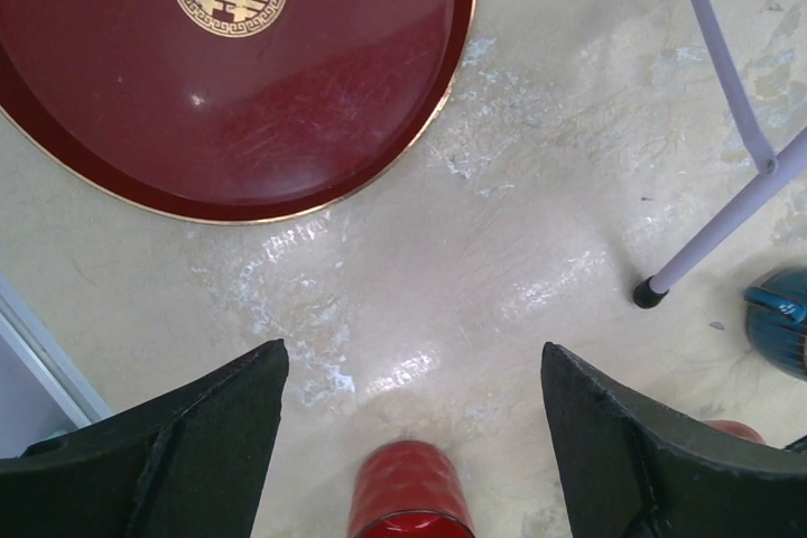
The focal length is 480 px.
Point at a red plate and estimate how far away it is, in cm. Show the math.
Pixel: (229, 109)
Edge pixels: (5, 111), (436, 111)
Size in the image = 436 - 5 = 431 px
Actual size ≈ 25.5 cm
Depth = focal length × actual size / size in the image = 480 × 25.5 / 431 = 28.4 cm
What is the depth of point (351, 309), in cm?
34.9
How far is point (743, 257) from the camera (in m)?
0.377
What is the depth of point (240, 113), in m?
0.310
